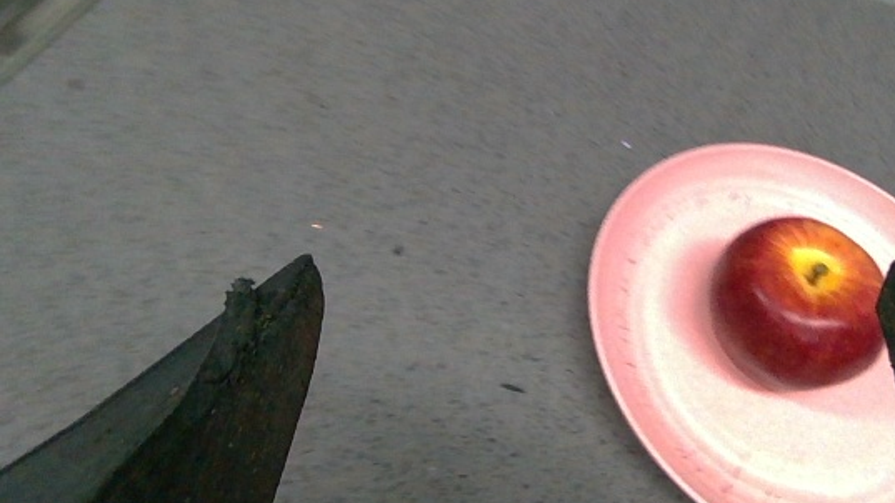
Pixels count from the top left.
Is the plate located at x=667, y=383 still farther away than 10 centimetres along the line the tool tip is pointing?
yes
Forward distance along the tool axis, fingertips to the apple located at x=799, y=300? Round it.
14 centimetres
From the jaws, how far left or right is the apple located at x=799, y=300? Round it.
right by 11 centimetres
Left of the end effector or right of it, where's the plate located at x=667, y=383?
right
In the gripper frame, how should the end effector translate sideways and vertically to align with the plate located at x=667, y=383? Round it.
right by 6 centimetres; down by 19 centimetres
